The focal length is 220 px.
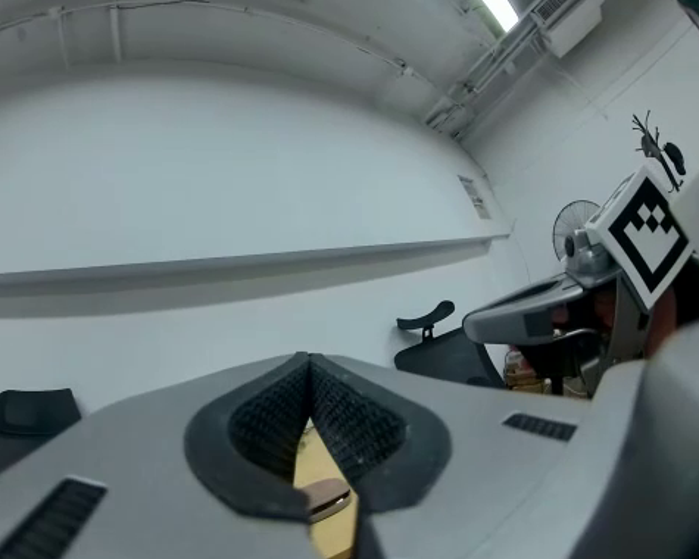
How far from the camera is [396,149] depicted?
5.449 ft

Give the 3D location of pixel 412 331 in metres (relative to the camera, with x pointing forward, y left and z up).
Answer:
(1.340, -0.379, -0.313)

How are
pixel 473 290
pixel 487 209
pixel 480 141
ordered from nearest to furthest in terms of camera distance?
pixel 473 290 → pixel 487 209 → pixel 480 141

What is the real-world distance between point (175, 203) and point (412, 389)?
939 mm

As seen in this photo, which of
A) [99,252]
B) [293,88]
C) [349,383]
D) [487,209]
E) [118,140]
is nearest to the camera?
[349,383]

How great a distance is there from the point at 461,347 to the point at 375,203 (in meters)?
0.932

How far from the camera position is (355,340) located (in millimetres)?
1109

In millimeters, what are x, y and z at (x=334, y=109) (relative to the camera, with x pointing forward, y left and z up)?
(1404, 64, 1295)

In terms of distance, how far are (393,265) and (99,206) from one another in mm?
1520

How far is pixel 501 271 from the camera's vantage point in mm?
2356

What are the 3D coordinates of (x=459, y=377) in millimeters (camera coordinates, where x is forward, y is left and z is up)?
(1083, -565, -499)

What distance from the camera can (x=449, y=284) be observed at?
1.700 m

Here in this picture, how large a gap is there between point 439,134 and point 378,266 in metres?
2.339

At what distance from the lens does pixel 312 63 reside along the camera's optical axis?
1.259 m

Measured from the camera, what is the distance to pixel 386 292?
51.61 inches

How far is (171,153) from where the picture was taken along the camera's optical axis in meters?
0.666

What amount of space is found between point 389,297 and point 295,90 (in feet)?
5.268

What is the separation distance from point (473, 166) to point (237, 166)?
121.79 inches

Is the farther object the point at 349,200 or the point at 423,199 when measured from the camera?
the point at 423,199

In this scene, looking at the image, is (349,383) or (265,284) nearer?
(349,383)

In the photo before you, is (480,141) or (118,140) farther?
(480,141)

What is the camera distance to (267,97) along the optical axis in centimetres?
107.0

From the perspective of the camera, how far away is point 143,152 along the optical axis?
0.591m
